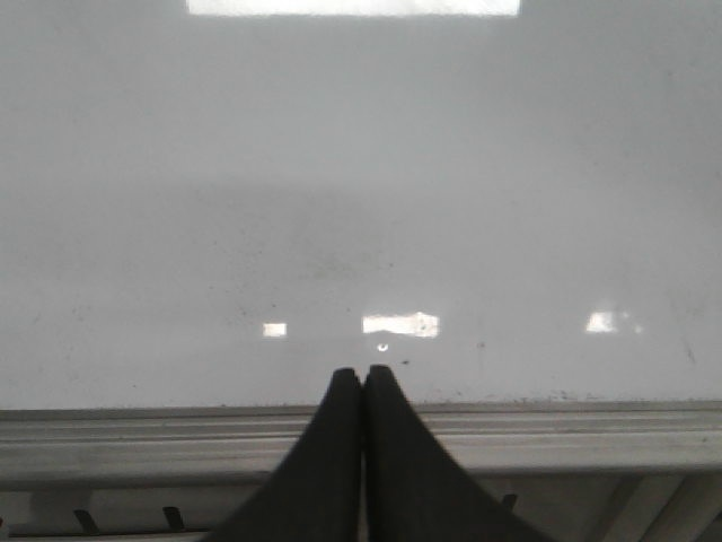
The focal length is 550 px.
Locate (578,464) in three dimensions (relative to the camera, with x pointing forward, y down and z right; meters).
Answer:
(0.156, 0.058, 0.060)

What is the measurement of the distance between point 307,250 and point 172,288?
40 mm

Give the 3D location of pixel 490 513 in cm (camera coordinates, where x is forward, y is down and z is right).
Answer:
(6.5, 3.0, 1.5)

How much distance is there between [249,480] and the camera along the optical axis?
0.147 metres

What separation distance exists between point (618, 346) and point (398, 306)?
6.6 cm

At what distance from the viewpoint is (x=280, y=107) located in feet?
0.534

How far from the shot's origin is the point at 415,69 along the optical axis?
166 millimetres

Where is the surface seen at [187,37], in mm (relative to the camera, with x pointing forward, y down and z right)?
(161, -64, -51)

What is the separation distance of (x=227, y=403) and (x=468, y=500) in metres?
0.101

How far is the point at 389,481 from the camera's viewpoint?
0.240ft

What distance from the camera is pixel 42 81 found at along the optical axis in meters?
0.156

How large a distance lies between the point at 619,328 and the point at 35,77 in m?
0.183

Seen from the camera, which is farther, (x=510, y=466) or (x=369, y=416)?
(x=510, y=466)

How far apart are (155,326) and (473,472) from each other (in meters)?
0.097

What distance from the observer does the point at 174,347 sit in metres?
0.155

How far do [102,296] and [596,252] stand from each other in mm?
144

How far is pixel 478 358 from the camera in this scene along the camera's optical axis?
0.162 metres

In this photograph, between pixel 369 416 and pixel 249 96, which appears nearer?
pixel 369 416

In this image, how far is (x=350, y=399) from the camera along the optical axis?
0.318ft

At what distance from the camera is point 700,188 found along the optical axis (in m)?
0.169

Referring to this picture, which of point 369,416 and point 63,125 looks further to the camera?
point 63,125
